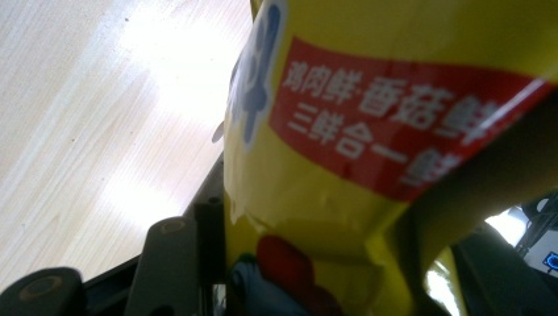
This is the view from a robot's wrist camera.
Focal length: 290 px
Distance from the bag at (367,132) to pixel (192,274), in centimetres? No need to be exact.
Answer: 5 cm.
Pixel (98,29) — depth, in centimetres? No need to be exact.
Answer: 18 cm.
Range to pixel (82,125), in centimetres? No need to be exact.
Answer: 21 cm.
